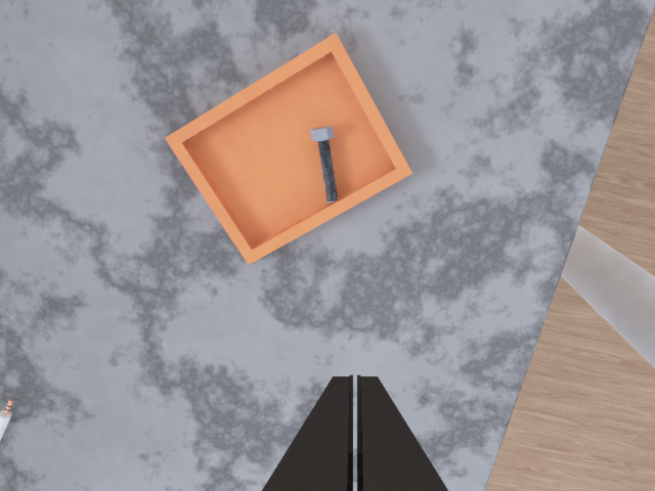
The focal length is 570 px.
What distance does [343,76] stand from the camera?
353mm

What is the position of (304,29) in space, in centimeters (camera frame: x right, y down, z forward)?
(-1.4, -13.3, 34.9)

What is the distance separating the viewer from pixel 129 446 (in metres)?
0.44

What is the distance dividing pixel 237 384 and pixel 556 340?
1054 millimetres

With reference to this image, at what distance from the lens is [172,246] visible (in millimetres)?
394

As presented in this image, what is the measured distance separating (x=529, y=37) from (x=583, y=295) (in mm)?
611

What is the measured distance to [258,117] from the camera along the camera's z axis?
36.3 cm

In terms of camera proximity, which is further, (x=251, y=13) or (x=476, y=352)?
(x=476, y=352)

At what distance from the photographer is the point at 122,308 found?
410 millimetres

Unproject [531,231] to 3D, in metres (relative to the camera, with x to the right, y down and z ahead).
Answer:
(0.139, -0.009, 0.379)

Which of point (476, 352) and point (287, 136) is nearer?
point (287, 136)

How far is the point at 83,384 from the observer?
429mm

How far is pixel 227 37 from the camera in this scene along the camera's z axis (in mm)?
352

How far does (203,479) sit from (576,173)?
0.36 metres

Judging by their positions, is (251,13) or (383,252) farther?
(383,252)

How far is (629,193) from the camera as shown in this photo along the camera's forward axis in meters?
1.18

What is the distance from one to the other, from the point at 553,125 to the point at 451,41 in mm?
85
